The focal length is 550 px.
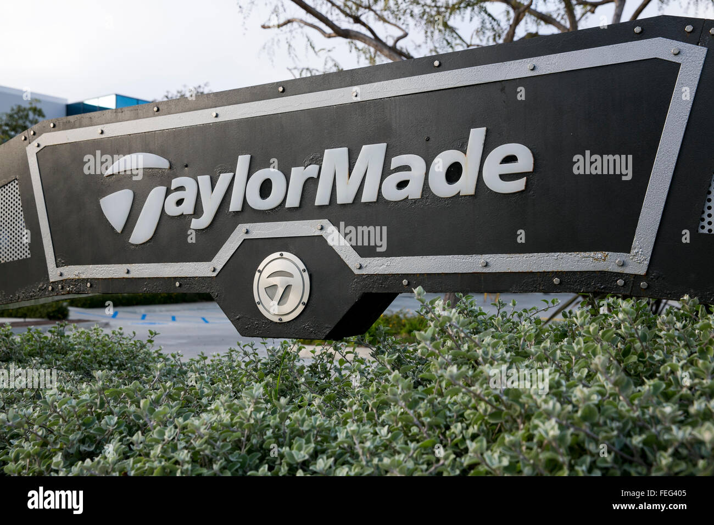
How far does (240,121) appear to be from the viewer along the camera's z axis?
3459 millimetres

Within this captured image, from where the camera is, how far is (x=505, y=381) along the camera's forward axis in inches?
80.5

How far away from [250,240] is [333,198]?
0.61 meters

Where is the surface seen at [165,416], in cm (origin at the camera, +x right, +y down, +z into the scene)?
(-82, 65, 234)

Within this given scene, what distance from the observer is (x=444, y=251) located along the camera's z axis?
2930mm

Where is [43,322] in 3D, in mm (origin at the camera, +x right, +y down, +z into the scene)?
(-8145, 1561, 14281)

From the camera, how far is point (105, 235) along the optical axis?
12.8 ft

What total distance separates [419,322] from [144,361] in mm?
6293

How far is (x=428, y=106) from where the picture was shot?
2.98 metres

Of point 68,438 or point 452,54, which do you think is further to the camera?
point 452,54

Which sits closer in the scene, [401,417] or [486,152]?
[401,417]

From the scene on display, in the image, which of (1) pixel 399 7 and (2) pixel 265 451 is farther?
(1) pixel 399 7

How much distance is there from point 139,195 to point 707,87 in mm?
3353

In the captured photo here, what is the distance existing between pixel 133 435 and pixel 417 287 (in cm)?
152

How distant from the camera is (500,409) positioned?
1859 mm

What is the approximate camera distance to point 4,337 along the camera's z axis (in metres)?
4.62

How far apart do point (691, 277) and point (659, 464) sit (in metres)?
1.27

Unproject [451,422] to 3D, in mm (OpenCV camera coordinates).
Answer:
(361, 610, 2098)

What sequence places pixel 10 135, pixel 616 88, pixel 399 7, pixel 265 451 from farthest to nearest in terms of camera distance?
pixel 10 135 > pixel 399 7 > pixel 616 88 > pixel 265 451

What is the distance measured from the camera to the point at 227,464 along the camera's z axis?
2.07m

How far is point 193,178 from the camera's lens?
3.60m

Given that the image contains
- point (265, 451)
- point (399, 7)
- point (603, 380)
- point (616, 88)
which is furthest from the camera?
point (399, 7)

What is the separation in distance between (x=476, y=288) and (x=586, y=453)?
1239 mm
